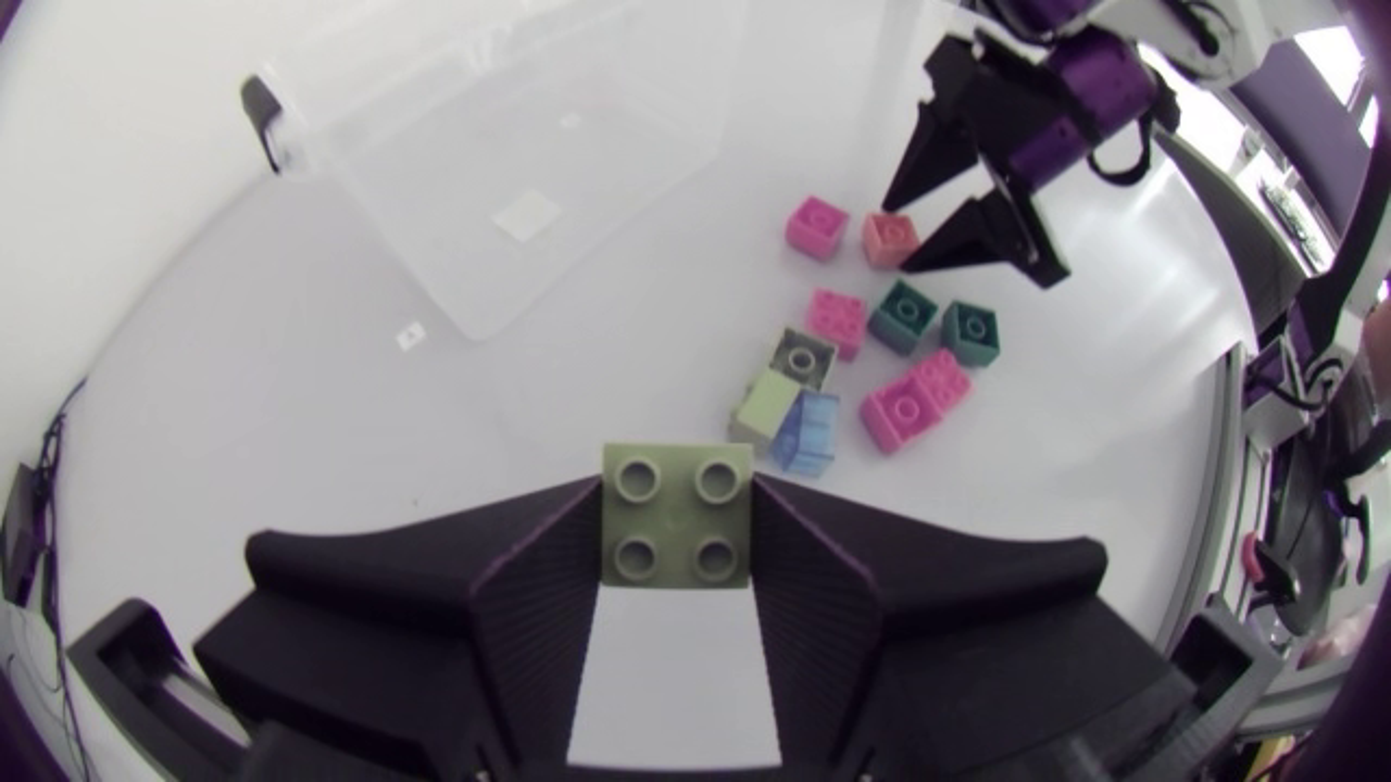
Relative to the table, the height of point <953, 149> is 7 cm.
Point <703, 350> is 0 cm above the table.
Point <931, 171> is 5 cm above the table.
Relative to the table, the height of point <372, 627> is 19 cm.
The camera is 24 cm above the table.
